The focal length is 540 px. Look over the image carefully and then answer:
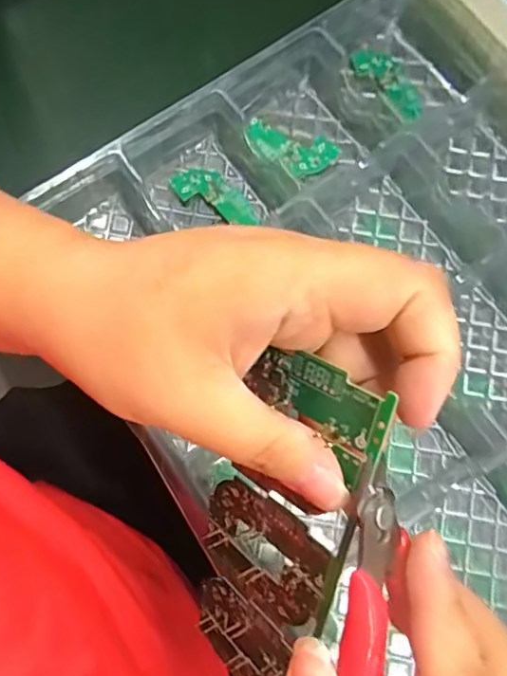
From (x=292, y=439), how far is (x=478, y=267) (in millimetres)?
223

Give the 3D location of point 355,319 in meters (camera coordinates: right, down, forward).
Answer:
(0.026, -0.003, 0.152)

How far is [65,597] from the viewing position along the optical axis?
0.722ft

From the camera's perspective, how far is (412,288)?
14.6cm

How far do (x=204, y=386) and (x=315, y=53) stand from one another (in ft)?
1.023

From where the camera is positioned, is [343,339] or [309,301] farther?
[343,339]

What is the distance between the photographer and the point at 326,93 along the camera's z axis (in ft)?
1.324

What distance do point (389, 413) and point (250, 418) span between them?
37 millimetres

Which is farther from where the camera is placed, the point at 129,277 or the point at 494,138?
the point at 494,138

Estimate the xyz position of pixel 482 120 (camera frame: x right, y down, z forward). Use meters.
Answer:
(0.143, -0.134, 0.404)

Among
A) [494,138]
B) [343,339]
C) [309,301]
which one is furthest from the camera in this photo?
[494,138]

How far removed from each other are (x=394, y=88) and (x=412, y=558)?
0.333 metres

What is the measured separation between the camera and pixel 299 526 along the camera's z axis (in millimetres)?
184

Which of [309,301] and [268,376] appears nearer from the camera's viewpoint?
[309,301]

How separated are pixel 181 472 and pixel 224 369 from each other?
159 mm

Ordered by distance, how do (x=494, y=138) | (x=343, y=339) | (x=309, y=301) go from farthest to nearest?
(x=494, y=138) → (x=343, y=339) → (x=309, y=301)

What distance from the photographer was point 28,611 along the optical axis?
19.2 centimetres

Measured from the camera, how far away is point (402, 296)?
147mm

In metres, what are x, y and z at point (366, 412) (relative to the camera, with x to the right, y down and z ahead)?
(0.030, 0.022, 0.156)

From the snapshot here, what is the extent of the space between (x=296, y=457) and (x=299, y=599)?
0.069m

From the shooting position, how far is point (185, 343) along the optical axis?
0.147 meters

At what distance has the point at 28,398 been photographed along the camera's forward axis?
49.2cm

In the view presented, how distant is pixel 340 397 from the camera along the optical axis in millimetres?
161
